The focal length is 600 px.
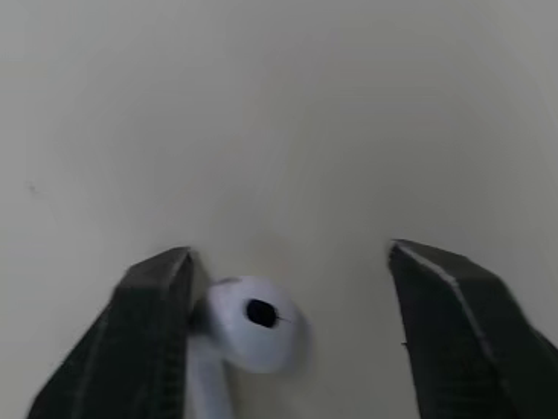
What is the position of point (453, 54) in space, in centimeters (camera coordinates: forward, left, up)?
(10.7, -3.1, 2.8)

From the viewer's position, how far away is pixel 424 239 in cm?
10.5

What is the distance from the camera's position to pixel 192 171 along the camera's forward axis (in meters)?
0.101

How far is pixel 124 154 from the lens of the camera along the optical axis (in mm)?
100

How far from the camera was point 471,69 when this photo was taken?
0.107 meters

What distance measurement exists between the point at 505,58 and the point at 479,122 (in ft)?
0.042

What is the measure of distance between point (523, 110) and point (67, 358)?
8.7 centimetres

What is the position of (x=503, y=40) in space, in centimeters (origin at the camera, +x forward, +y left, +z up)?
(10.8, -4.1, 3.1)

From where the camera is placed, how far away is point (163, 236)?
0.100m

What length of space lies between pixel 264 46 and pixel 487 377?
6.5cm

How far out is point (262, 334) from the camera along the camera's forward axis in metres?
0.097

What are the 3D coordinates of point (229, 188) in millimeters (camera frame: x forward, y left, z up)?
(102, 9, 4)

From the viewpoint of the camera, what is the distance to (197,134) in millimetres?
102

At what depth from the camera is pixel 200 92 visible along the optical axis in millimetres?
102

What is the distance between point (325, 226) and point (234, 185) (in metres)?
0.017

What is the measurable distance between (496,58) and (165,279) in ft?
0.234

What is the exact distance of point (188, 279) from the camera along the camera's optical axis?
9.7cm

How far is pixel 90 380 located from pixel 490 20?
9.1 centimetres
